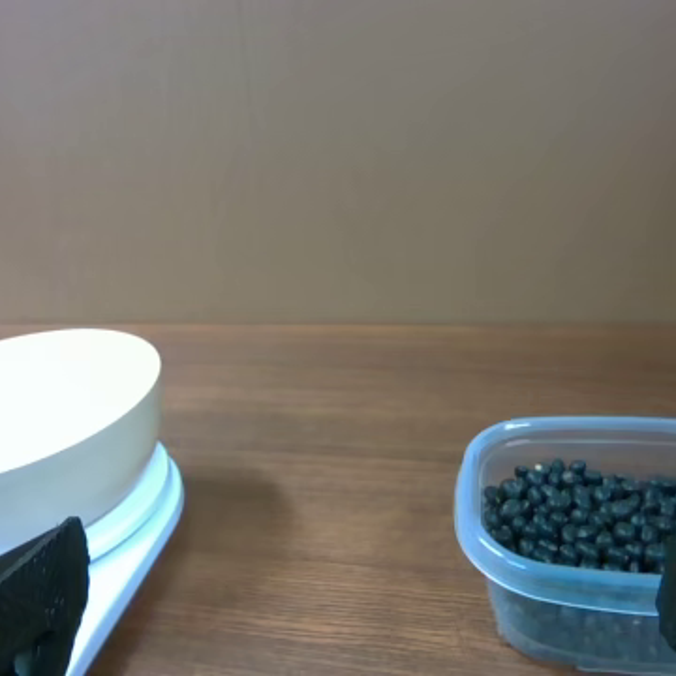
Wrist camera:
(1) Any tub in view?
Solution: yes
